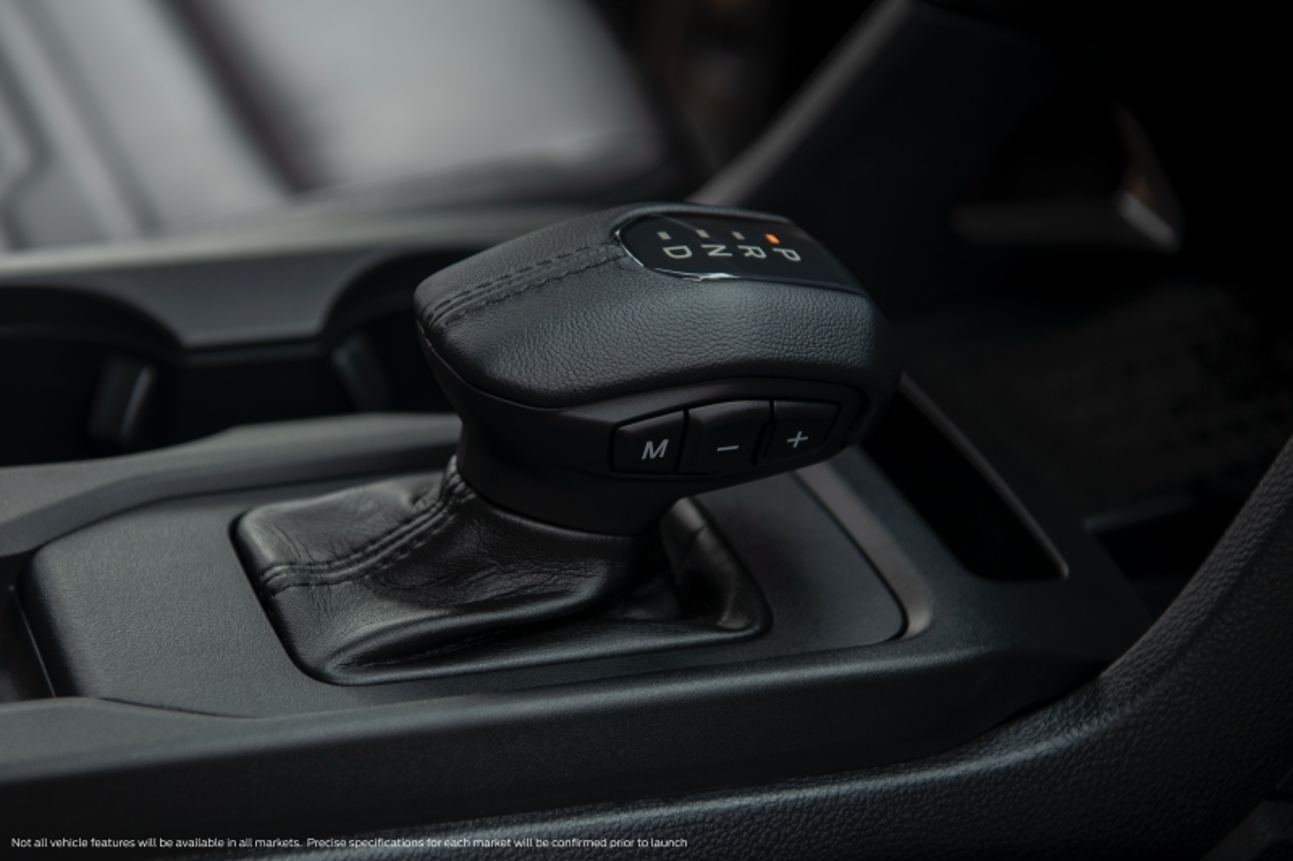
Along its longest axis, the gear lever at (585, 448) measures 15.1cm.
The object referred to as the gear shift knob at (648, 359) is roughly 10.0cm long.
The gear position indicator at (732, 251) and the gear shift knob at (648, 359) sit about 4.2cm from each other.
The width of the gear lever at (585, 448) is 10.4cm.
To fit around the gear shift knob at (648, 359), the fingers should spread 7.0cm.
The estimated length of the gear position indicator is 5.2cm.
